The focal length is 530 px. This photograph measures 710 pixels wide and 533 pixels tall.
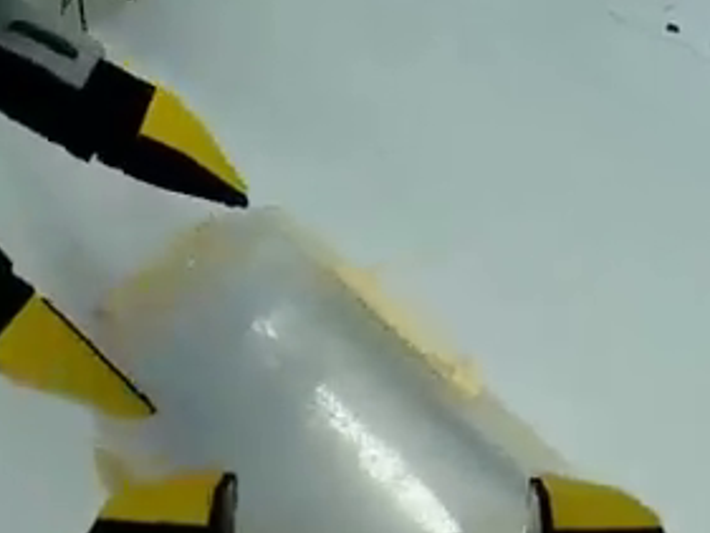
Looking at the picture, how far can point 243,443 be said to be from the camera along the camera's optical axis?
231 millimetres

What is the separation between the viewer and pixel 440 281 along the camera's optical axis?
25.6cm

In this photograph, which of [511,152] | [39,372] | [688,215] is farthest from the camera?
[511,152]

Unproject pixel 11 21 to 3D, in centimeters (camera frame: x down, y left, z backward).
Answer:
(-7.7, 11.3, -13.3)

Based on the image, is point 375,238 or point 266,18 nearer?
point 375,238

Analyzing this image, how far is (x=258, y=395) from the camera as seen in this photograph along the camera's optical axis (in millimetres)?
242

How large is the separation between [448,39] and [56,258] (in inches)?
12.40

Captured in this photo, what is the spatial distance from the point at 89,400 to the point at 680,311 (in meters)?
0.24

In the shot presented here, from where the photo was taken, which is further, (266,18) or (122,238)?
(266,18)

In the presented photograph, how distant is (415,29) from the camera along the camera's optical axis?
1.211 ft

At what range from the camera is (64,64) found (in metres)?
0.14

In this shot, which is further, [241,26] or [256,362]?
[241,26]

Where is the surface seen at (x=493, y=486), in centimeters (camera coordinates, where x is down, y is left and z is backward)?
(9.1, -5.6, -20.1)

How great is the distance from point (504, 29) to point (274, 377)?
0.955 ft

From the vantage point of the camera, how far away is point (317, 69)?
1.191 feet

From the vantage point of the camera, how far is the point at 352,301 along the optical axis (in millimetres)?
259

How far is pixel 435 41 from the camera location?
0.36 meters

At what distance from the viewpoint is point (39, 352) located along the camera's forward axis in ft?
0.39

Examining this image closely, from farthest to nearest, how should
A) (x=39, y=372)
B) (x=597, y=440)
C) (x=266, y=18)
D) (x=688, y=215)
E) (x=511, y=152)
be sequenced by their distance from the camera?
(x=266, y=18) → (x=511, y=152) → (x=688, y=215) → (x=597, y=440) → (x=39, y=372)

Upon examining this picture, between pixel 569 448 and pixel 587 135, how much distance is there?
18.2 cm

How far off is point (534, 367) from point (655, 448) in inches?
2.64

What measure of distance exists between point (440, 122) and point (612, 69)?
13.0cm

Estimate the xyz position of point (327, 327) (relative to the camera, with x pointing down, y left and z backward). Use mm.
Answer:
(29, 13, -254)
